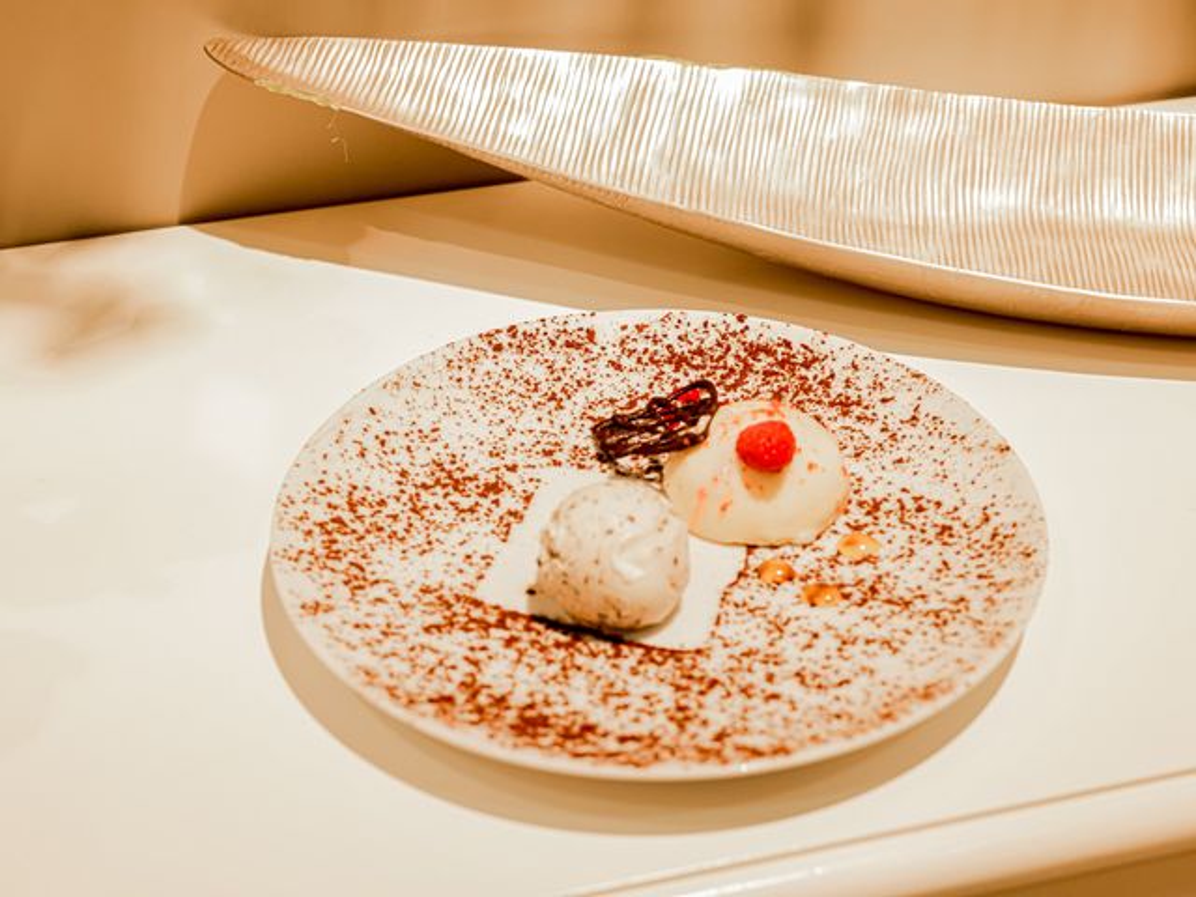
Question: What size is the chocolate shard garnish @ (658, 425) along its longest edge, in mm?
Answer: 48 mm.

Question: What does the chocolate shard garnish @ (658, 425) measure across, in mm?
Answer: 20 mm.

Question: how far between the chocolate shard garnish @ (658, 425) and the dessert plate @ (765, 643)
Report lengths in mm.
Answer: 116 mm.

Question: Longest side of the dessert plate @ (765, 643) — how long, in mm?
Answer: 265 mm.

